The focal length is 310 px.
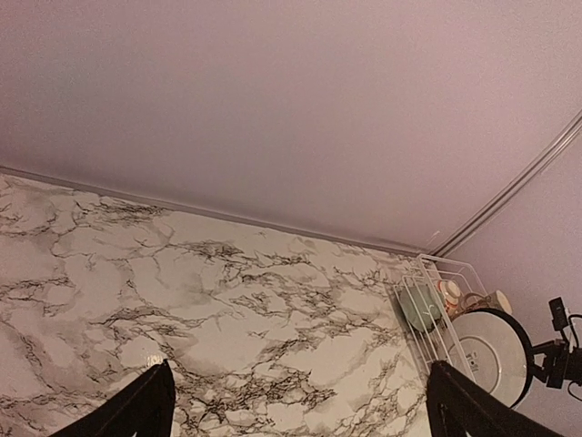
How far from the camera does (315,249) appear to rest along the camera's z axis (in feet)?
2.054

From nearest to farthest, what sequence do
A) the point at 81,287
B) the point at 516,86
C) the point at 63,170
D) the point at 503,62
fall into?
1. the point at 81,287
2. the point at 63,170
3. the point at 503,62
4. the point at 516,86

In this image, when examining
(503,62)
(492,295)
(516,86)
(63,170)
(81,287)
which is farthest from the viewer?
(492,295)

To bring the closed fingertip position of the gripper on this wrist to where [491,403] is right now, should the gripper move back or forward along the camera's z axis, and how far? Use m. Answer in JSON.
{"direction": "back", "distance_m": 0.033}

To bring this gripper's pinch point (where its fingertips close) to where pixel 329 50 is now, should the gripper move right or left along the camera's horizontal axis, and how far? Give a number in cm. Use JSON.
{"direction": "right", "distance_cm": 4.4}

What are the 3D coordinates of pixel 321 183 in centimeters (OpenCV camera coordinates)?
(4.6, -7.7, 57.2)

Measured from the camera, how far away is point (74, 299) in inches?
11.83

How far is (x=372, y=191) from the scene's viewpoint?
628 millimetres

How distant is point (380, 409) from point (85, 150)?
2.064ft

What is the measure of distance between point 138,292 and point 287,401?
0.249m

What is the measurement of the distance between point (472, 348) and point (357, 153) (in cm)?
41.9

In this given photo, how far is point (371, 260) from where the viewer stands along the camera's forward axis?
0.714 metres

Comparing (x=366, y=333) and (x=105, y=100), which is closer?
(x=105, y=100)

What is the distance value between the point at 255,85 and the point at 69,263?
34.7 centimetres

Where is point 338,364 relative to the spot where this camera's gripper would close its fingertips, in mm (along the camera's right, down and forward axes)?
(68, 176, 372)

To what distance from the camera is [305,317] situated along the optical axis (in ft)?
1.628

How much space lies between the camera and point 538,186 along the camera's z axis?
27.22 inches

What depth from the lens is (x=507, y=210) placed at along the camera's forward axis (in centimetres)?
77.2

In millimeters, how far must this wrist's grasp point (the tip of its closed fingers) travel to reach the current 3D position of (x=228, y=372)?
316

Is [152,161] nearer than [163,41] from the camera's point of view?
No

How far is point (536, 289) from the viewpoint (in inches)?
25.71

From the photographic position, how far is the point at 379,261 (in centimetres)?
73.3

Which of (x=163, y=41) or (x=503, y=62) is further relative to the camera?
(x=503, y=62)

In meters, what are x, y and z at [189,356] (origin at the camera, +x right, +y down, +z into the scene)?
(-0.135, 0.166, 0.347)

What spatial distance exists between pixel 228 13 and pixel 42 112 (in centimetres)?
29.1

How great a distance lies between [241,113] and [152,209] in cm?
20.9

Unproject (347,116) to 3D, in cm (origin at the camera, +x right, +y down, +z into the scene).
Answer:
(8.2, -17.3, 46.5)
